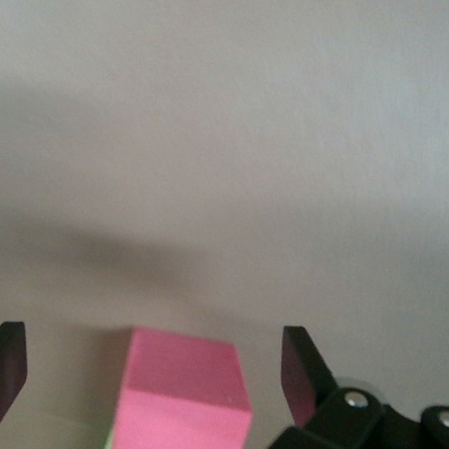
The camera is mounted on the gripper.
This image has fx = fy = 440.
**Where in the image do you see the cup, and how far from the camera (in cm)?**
I'd need a view that shows the cup, and this one doesn't.

**Point to a pink block, then give the depth in cm.**
(x=179, y=387), 20 centimetres

